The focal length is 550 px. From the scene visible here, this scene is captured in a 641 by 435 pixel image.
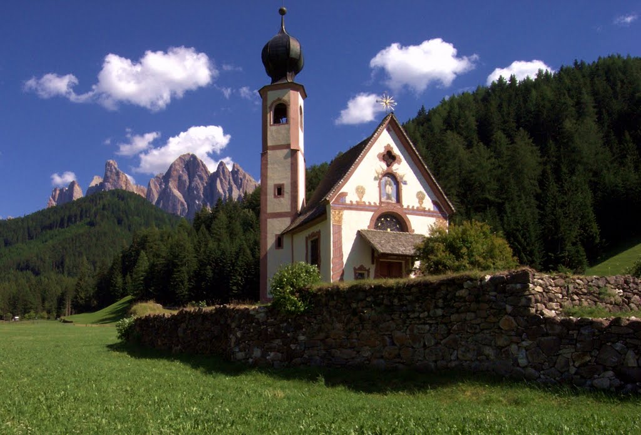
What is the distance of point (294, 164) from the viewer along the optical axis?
3419 cm

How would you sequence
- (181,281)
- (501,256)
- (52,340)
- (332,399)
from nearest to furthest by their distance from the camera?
(332,399)
(501,256)
(52,340)
(181,281)

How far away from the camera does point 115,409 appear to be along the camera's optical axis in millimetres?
9891

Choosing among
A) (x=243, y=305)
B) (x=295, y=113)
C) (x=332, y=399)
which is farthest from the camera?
(x=295, y=113)

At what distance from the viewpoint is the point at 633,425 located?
26.0 feet

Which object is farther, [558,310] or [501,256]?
[501,256]

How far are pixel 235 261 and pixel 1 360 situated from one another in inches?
2082

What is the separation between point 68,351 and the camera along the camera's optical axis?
21.4 metres

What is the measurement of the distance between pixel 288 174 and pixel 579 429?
90.1 feet

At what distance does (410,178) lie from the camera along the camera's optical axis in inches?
1169

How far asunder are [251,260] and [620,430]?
203 ft

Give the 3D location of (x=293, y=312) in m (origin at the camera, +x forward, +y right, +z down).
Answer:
(15.50, -0.77, 2.66)

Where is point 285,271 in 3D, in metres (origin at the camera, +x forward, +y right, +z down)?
(16.22, -1.02, 1.59)

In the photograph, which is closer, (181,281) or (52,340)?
(52,340)

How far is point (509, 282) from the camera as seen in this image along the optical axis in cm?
1198

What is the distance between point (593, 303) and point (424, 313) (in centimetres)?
391

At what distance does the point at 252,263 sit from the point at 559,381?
5809 cm

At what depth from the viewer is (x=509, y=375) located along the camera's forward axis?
1154 cm

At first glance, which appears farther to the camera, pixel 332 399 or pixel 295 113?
pixel 295 113

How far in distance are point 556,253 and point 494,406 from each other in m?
47.6

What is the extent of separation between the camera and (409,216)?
2900cm

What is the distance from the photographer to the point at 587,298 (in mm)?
12859

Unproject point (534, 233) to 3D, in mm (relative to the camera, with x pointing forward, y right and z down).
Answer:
(52688, 20450, 1497)
